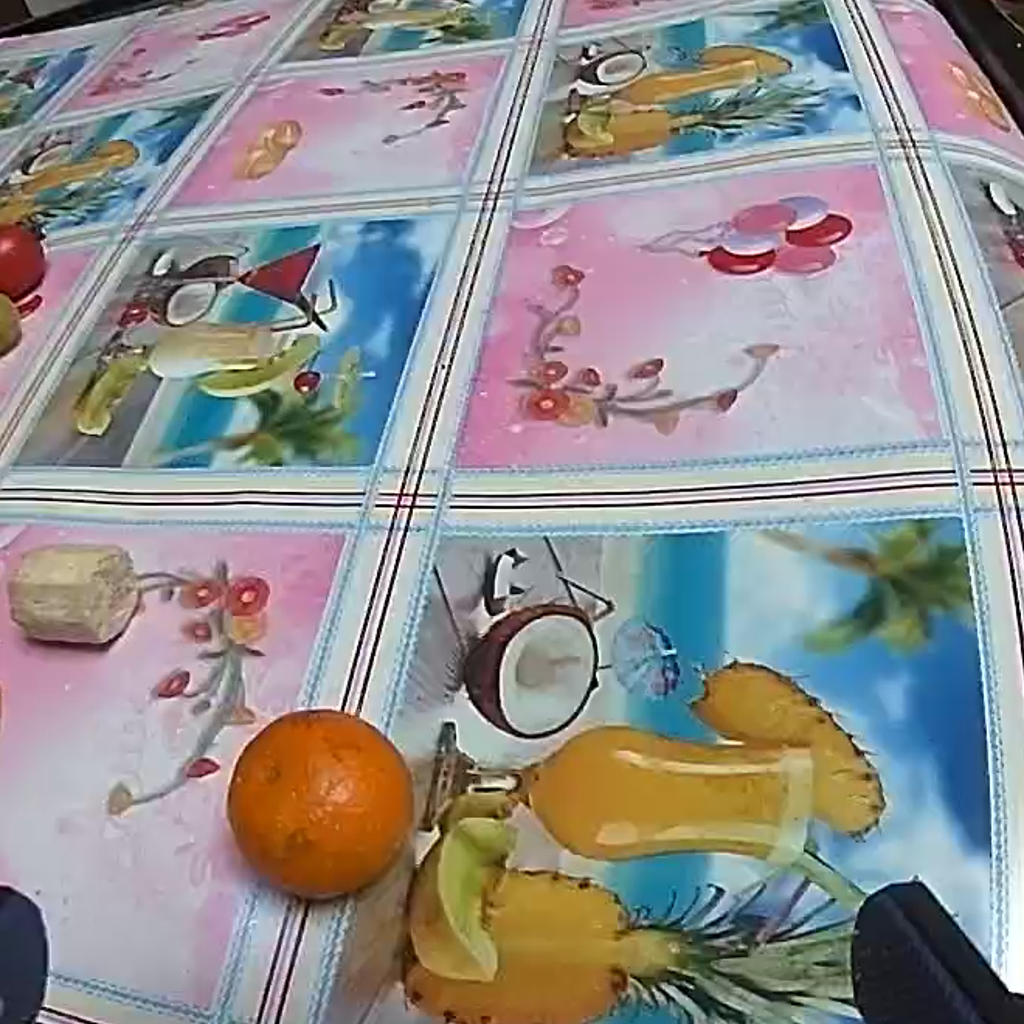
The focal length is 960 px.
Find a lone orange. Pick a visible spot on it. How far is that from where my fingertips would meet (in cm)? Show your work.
Where the fingertips would meet: at (453, 887), depth ~ 12.9 cm
Lone orange: at (321, 806), depth ~ 16.4 cm
Ahead = object depth - fingertip depth = 16.4 - 12.9 = 3.5 cm
Right of the fingertips ~ -2.3 cm
Down from the fingertips ~ -0.5 cm
Distance = sqrt(ahead**2 + right**2 + down**2) = sqrt(3.5**2 + (-2.3)**2 + (-0.5)**2) = 4.2 cm
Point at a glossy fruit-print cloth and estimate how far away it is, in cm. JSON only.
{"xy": [691, 348], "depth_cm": 23.9}
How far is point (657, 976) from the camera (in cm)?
16.0
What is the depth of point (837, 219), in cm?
24.6
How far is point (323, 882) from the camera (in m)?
0.168
